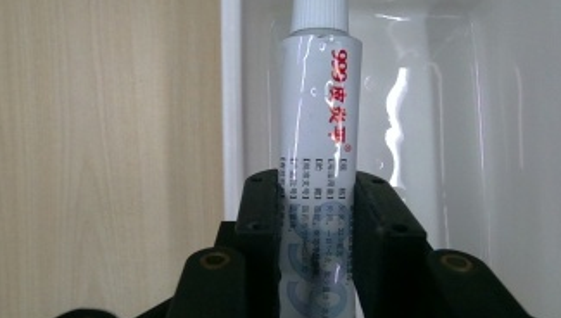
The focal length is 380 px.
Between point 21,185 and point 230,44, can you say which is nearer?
point 230,44

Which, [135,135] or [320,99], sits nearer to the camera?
[320,99]

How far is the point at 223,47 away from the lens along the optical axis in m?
0.136

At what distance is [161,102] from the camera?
262mm

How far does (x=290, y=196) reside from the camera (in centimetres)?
8.3

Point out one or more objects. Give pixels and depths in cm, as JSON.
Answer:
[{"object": "white tube", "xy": [316, 121], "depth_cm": 8.3}]

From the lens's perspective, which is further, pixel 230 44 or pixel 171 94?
pixel 171 94

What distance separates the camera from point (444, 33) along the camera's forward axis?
10.91 inches

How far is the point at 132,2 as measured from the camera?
267 millimetres

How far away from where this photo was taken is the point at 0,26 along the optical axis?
0.856ft

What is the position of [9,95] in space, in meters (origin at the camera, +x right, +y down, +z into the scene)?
(-0.188, -0.044, 0.257)

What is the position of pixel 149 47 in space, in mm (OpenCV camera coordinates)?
(-92, -78, 265)

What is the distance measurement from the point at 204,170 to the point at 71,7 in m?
0.148

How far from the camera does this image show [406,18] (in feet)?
0.908

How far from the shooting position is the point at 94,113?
0.851 feet

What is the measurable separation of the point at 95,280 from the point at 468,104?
0.952ft

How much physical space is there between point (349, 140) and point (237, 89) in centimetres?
6.3

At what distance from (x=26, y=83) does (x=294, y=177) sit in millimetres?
257
